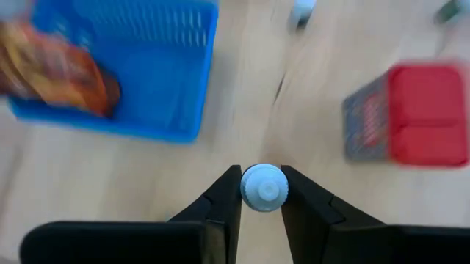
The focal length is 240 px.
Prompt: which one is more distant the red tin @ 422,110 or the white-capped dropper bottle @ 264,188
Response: The red tin is the more distant one.

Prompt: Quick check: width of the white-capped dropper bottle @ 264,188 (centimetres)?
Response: Best guess: 1.7 centimetres.

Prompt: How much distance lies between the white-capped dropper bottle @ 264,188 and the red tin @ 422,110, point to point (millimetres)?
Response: About 123 millimetres.

